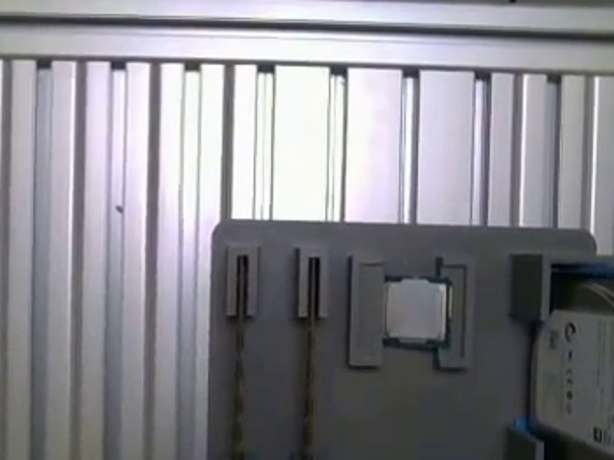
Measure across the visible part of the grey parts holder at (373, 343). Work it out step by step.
Real span: about 16.8 cm
Edges: (210, 403), (523, 412)
Apparent span = sqrt((523 - 210)^2 + (412 - 403)^2) = 313 px
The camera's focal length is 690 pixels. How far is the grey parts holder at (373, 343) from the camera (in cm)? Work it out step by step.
Depth = focal length * real span / apparent span = 690 * 16.8 / 313 = 37.0 cm
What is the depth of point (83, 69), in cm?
37.0
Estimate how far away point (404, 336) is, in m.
0.362
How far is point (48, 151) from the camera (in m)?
0.371
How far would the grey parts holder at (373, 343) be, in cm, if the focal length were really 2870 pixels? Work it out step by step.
Depth = focal length * real span / apparent span = 2870 * 16.8 / 313 = 154.0 cm
